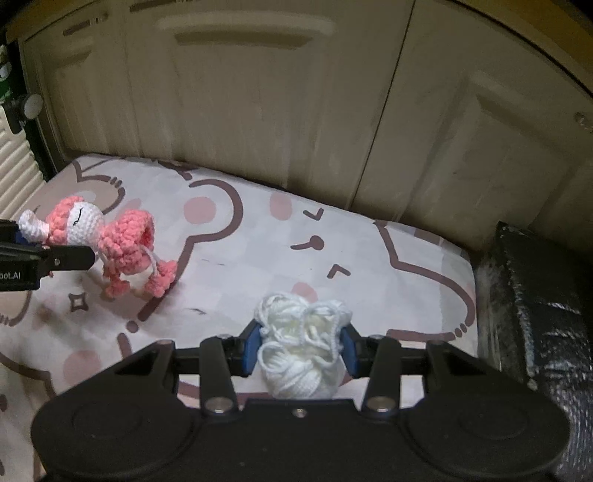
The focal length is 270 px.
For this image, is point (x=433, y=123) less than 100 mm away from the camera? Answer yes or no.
no
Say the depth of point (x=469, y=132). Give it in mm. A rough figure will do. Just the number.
241
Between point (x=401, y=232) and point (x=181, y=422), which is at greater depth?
point (x=401, y=232)
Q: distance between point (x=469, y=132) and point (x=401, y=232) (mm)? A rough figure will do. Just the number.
158
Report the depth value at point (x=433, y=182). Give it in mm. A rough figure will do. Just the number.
305
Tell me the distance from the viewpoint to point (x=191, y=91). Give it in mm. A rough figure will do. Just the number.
287
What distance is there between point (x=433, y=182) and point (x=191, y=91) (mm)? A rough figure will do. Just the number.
327
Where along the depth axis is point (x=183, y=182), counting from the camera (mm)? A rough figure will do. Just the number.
350
